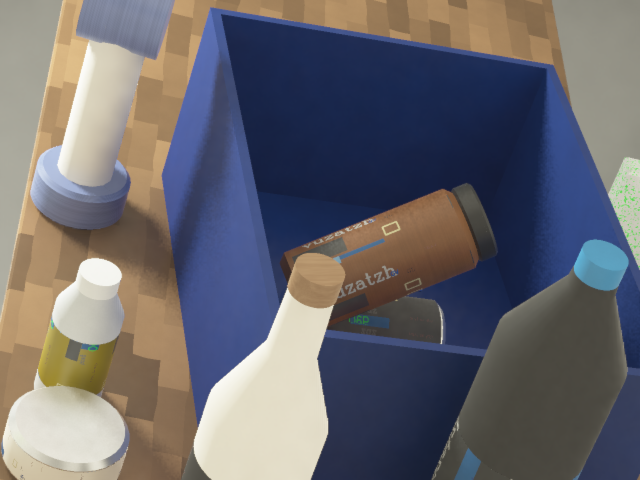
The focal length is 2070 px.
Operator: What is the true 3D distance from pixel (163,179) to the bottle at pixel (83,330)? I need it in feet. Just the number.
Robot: 1.1
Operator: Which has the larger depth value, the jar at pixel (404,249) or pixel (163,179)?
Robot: pixel (163,179)
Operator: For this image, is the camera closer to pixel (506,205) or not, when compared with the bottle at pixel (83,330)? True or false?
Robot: false
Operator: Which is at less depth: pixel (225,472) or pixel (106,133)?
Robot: pixel (225,472)
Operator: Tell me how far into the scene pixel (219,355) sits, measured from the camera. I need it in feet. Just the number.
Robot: 4.9
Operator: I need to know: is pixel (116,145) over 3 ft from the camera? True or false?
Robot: true
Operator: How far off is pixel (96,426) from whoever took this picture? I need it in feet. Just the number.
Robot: 4.7
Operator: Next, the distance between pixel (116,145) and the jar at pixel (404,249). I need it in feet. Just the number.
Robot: 0.9
